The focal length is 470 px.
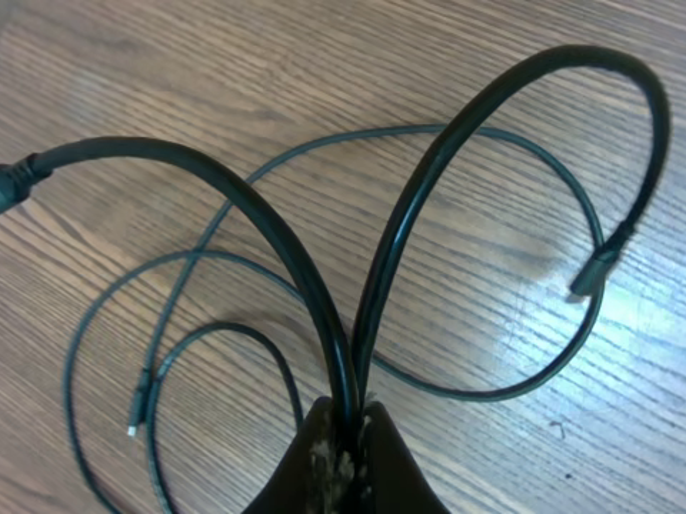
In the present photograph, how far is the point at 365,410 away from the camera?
0.281ft

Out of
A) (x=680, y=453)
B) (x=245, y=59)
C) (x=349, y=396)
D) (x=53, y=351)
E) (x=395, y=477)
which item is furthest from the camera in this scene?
(x=53, y=351)

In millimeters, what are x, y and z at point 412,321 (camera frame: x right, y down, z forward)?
(38, 36, 254)

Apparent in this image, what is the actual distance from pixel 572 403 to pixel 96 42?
359 millimetres

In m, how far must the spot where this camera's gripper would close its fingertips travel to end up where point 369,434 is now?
0.020

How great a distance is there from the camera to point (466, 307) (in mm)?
247

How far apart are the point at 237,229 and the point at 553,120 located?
7.31 inches

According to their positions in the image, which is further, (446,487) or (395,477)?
(446,487)

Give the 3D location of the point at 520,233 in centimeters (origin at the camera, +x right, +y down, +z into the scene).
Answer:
(9.4, -1.2, 24.2)

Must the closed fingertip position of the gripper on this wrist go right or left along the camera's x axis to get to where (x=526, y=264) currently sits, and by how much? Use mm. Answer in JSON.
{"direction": "right", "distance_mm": 95}

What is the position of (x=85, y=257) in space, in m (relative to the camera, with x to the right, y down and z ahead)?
(-0.167, 0.000, 0.304)

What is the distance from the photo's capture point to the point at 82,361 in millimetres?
303

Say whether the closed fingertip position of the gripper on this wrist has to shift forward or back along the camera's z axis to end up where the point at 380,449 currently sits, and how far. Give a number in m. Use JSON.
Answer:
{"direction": "back", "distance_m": 0.025}

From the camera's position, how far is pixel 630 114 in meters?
0.230

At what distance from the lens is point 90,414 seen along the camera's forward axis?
301mm

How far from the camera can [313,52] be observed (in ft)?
0.886

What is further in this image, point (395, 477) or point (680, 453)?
point (680, 453)

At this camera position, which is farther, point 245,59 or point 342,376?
point 245,59

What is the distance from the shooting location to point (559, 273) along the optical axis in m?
0.237

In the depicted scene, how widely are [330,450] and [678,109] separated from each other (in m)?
0.251

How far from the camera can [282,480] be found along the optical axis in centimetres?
6.2

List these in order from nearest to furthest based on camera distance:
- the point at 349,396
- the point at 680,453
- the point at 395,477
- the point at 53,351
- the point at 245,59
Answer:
the point at 395,477, the point at 349,396, the point at 680,453, the point at 245,59, the point at 53,351

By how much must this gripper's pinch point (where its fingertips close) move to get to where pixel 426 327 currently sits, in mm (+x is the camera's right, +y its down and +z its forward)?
(44, 5, 157)

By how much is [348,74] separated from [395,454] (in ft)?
0.780

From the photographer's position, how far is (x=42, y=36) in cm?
31.5

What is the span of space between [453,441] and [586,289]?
0.107 meters

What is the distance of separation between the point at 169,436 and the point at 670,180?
31.5cm
